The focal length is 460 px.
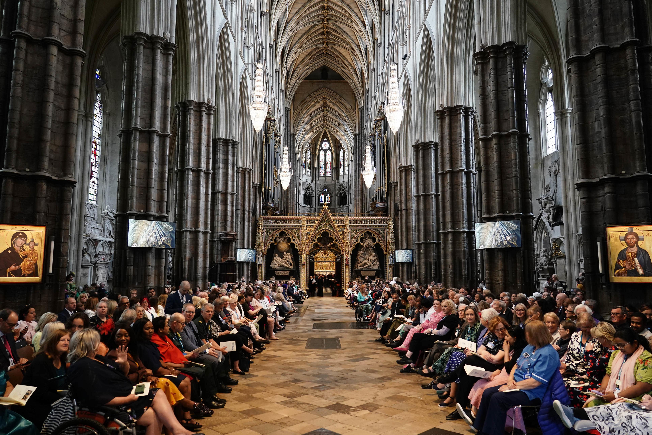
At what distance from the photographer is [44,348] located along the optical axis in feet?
13.0

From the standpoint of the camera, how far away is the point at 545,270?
2100cm

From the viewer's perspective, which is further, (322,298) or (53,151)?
(322,298)

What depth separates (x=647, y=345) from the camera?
13.1ft

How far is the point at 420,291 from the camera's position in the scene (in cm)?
1338

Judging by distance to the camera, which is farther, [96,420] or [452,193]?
[452,193]

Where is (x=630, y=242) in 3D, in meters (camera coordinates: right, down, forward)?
(5.06, 0.41, 7.60)

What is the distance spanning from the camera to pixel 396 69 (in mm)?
22080

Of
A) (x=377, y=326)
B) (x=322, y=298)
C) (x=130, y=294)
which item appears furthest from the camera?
(x=322, y=298)

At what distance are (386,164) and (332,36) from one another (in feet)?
70.5

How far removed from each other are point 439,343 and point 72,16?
340 inches

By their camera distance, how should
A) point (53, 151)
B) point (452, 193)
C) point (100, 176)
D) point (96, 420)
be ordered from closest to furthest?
point (96, 420) → point (53, 151) → point (452, 193) → point (100, 176)

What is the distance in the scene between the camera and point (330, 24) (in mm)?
44415

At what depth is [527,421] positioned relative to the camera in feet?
13.4

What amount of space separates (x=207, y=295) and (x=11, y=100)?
5.21m

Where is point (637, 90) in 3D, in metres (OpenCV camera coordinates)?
(5.38, -2.19, 7.89)

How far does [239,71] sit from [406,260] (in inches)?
498

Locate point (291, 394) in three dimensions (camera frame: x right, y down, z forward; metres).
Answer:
(-0.47, 2.45, 6.36)

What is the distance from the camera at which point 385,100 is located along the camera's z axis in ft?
96.8

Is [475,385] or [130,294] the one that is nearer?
[475,385]

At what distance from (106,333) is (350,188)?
53889mm

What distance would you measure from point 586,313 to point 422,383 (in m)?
3.05

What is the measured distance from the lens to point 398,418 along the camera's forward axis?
5.31m
